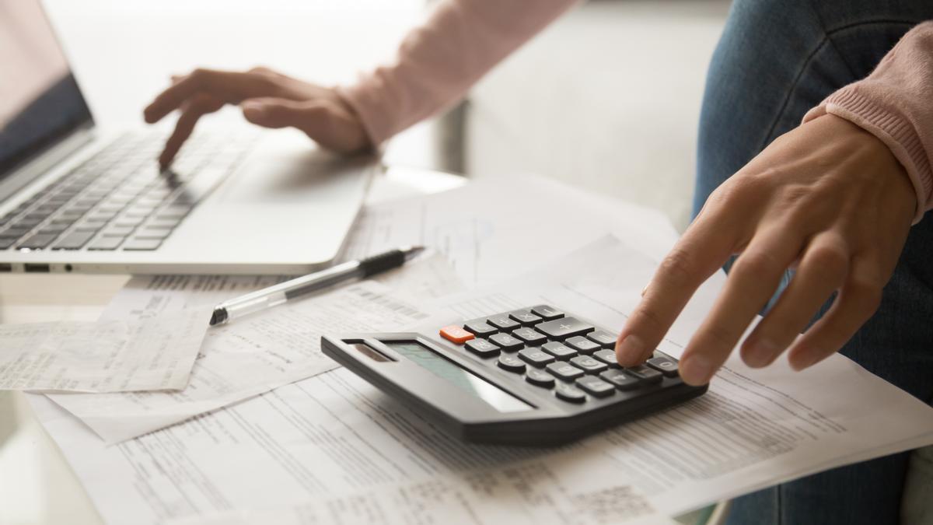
[INFO] nearer item, the calculator at (514, 377) vs the pen at (312, 283): The calculator
[INFO] width of the pen at (312, 283): 0.4 inches
[INFO] the calculator at (514, 377) longest visible dimension: 6.9 inches
